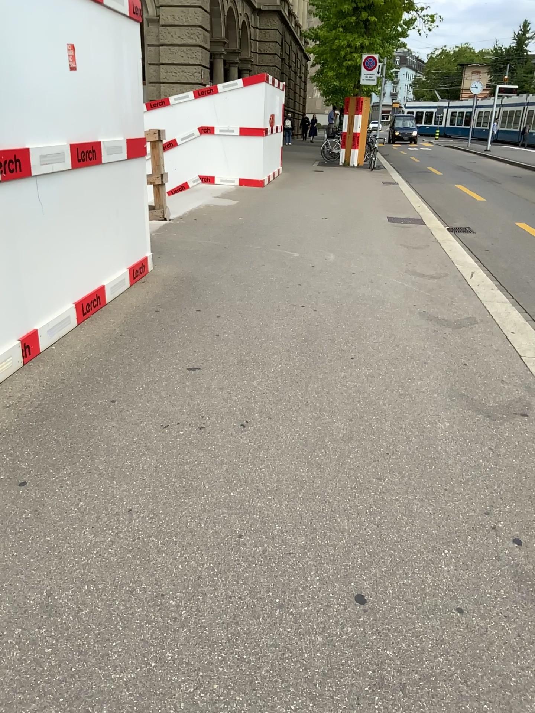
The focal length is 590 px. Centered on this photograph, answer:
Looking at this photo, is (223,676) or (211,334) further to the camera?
(211,334)

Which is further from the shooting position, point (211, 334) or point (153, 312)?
point (153, 312)

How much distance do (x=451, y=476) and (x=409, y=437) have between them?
1.08 ft

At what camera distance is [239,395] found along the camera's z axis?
305 centimetres

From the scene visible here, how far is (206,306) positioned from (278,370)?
1.23 metres

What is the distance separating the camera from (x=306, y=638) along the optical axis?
1.67 m

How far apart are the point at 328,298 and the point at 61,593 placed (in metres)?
3.39

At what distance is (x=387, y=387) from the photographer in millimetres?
3262

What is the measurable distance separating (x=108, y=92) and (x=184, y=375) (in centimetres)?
230

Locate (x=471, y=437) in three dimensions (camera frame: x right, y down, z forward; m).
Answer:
(0.96, 0.39, 2.81)

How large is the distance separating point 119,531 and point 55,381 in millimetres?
1301

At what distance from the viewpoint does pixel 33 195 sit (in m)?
3.26

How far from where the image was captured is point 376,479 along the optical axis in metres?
2.44

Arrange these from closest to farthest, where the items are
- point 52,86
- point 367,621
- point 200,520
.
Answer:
1. point 367,621
2. point 200,520
3. point 52,86

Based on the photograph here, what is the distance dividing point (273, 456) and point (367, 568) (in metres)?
0.72

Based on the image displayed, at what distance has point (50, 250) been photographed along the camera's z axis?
3.49m

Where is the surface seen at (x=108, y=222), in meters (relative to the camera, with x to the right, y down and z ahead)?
(-1.17, -0.96, 4.35)

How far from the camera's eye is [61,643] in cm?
161

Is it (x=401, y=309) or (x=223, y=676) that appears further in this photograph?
(x=401, y=309)

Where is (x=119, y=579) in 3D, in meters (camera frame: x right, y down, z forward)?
(-0.46, 0.69, 1.83)

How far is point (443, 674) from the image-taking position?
159cm

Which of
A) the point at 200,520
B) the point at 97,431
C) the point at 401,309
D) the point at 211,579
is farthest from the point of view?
the point at 401,309

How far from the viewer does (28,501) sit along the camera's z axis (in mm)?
2166
